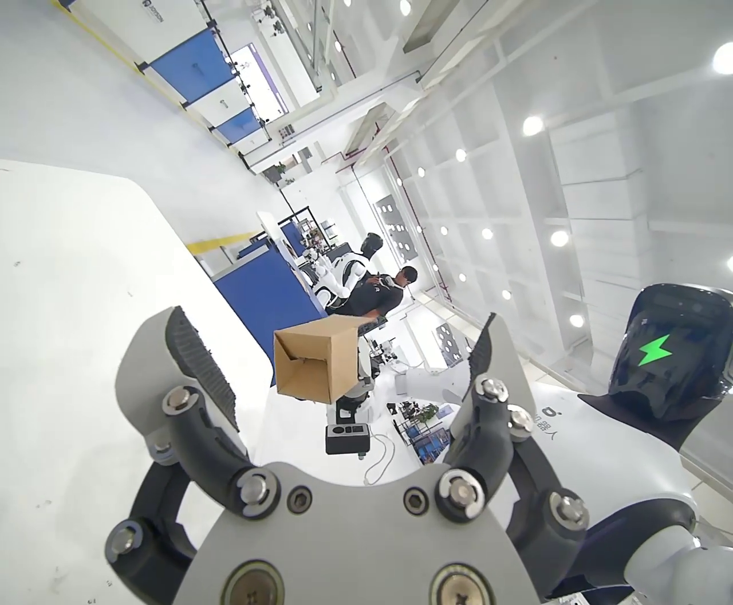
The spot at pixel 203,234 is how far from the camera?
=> Roughly 263.7 cm.
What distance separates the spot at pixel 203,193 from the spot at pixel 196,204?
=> Roughly 45.5 cm.
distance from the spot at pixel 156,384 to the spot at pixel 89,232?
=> Roughly 51.6 cm.
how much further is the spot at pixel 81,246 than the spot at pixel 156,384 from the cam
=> Roughly 30.5 cm.
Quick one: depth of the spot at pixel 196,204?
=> Roughly 282.4 cm.
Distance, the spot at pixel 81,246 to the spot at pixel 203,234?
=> Roughly 258.6 cm.
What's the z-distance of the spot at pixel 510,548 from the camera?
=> Roughly 5.1 cm.
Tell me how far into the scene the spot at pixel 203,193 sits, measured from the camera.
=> Roughly 316.7 cm.
